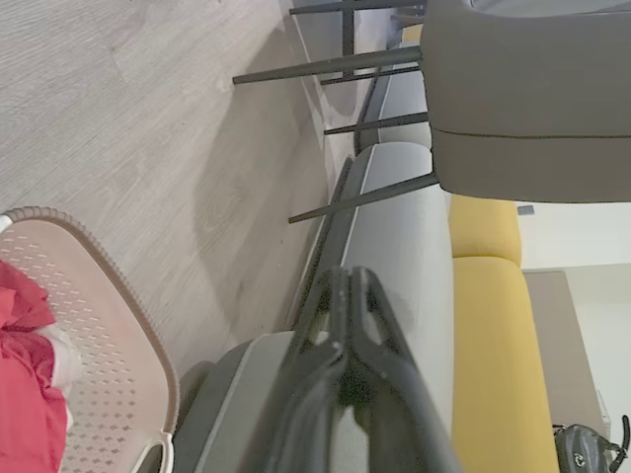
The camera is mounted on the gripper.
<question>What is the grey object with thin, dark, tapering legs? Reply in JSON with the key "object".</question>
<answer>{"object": "chair"}</answer>
<question>From the camera's point of view, which is nearer: point (136, 195) or the basket at pixel (126, 393)?</question>
<answer>The basket at pixel (126, 393)</answer>
<question>At what distance from the camera does point (251, 242) appear? Round it. Spell it out.</question>
<answer>One hundred six centimetres</answer>
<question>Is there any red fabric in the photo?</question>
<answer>Yes, there is.</answer>
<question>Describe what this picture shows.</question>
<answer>A sideways view of a room with a light wood-look floor, a grey sofa with yellow back cushions, a grey chair with thin dark legs, and a laundry basket holding clothes, with dark gripper fingers in the foreground.</answer>
<question>Would point (6, 256) be more than 70 centimetres from the camera in this shot? Reply YES or NO.</question>
<answer>NO</answer>
